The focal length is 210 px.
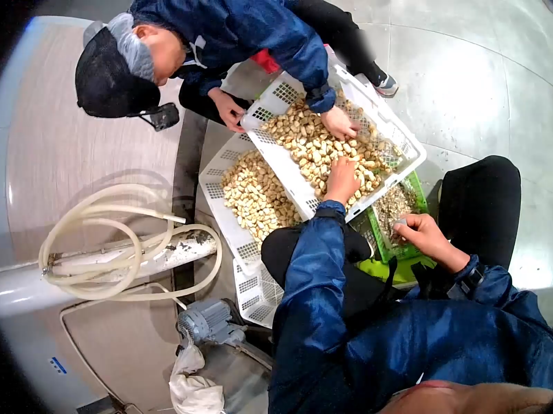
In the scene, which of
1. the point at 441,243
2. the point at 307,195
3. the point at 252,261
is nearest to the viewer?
the point at 441,243

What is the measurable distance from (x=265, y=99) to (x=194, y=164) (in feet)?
3.182

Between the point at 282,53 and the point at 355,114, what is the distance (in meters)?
0.349

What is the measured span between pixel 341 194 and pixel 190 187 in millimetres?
1270

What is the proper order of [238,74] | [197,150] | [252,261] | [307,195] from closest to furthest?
[307,195]
[252,261]
[238,74]
[197,150]

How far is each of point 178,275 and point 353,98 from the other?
1778 millimetres

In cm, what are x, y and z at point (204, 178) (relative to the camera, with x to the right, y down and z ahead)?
(-33.3, -13.1, 93.0)

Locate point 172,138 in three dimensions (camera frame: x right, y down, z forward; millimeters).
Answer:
(-719, -462, 1271)

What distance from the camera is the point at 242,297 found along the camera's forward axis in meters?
1.052

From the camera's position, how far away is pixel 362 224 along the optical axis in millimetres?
835

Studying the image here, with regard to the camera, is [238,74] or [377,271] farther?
[238,74]

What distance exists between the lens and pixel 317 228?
0.410 m

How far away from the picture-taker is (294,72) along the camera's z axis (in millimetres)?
455

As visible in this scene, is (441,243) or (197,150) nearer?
(441,243)

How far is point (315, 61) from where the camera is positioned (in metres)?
0.426

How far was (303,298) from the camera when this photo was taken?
0.325m

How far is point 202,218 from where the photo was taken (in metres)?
1.380

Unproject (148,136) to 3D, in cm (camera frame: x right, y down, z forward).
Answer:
(-82.3, -43.5, 111.0)

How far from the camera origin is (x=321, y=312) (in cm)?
29.2

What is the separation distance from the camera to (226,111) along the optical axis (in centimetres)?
60.9

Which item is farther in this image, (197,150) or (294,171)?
(197,150)

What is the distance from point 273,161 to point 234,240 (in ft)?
1.305

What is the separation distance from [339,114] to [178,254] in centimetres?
99.1
